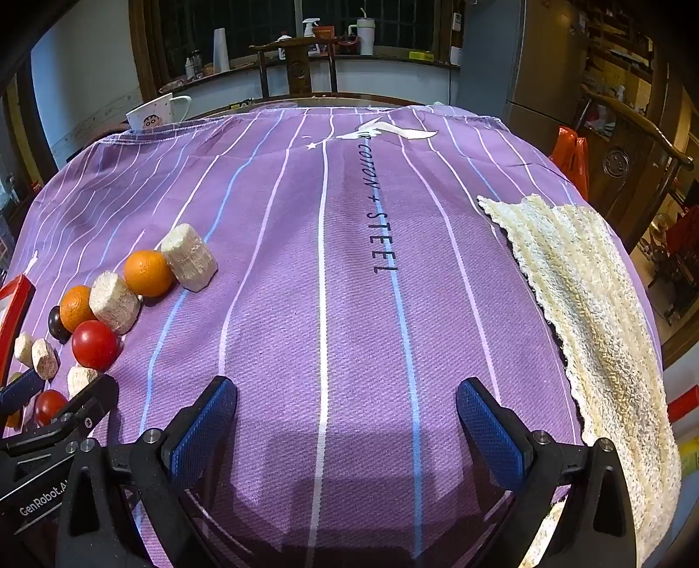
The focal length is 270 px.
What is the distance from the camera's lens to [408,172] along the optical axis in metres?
0.224

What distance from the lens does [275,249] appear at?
16.1cm

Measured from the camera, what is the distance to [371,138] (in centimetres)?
25.3

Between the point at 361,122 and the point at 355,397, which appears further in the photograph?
the point at 361,122

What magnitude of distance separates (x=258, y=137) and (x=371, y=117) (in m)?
0.177

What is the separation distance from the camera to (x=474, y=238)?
0.169 m

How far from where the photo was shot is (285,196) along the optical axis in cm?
20.1

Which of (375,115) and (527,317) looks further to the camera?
(375,115)

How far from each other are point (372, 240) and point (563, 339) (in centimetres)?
13.6

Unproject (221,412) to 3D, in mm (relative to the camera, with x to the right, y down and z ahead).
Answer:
(-49, 44, 92)

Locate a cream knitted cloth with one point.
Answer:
[590,306]

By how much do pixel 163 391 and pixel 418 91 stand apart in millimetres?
1819

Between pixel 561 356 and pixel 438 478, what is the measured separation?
0.332ft

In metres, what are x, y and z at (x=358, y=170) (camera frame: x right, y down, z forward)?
(0.013, -0.114, 0.214)

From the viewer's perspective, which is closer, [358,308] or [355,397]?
[355,397]

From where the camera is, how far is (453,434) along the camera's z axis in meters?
0.100

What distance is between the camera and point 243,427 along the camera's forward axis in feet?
0.334

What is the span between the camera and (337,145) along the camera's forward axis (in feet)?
0.803
